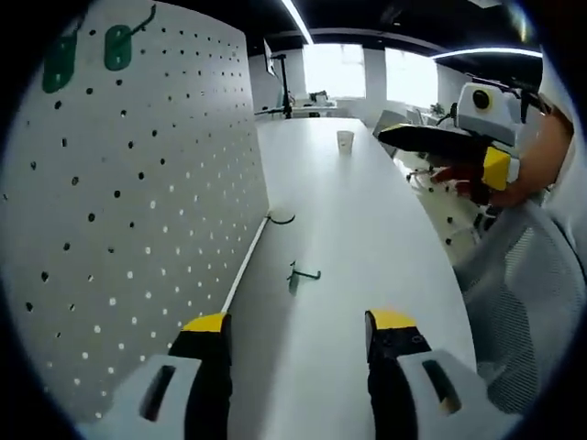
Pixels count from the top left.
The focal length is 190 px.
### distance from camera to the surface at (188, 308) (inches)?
6.5 inches, roughly.

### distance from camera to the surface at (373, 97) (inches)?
162.8 inches, roughly.

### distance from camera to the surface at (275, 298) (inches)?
10.0 inches, roughly.

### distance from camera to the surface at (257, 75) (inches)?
147.4 inches, roughly.

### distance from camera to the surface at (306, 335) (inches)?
8.1 inches, roughly.

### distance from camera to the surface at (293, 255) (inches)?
12.4 inches, roughly.

